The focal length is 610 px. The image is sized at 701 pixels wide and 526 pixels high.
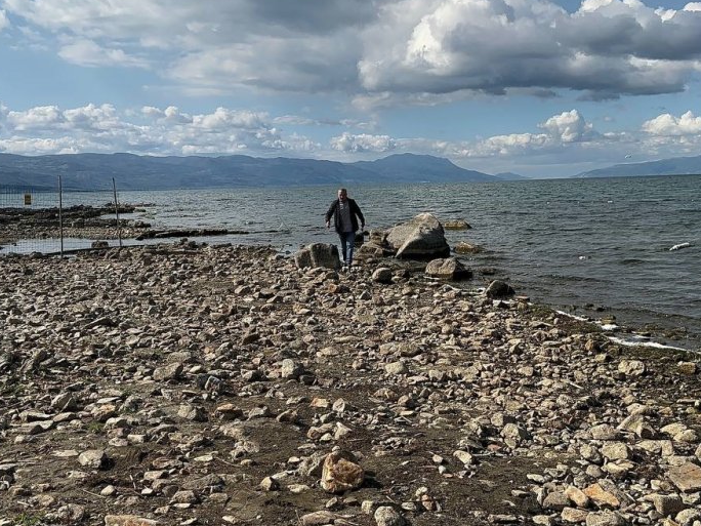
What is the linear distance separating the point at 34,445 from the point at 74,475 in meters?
1.13

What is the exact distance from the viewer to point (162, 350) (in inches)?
441

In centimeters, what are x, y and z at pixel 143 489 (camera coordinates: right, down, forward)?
(-200, 220, 586)

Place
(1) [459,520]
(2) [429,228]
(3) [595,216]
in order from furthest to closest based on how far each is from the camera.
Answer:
1. (3) [595,216]
2. (2) [429,228]
3. (1) [459,520]

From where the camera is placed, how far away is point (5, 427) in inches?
293

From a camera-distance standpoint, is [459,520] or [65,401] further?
[65,401]

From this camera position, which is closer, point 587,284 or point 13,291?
point 13,291

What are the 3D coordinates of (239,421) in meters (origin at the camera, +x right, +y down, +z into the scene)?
(-1.42, 2.02, 7.74)

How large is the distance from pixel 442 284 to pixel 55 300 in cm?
1207

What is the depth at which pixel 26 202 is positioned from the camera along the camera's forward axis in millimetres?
30569

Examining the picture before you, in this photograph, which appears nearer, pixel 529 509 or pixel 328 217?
pixel 529 509

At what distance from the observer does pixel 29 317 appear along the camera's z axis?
13.8 meters

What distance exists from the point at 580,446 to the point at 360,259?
810 inches

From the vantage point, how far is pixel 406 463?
665 centimetres

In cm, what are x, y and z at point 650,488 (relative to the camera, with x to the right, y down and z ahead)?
(301, 227, 637)

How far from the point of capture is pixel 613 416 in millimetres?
8704

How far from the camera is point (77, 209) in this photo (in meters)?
75.5

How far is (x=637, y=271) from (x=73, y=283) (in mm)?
20273

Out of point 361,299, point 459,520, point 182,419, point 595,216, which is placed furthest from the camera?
point 595,216

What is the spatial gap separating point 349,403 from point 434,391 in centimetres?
144

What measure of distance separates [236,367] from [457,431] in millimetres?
4026

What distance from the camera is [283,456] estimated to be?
22.2ft

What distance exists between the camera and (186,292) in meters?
17.8
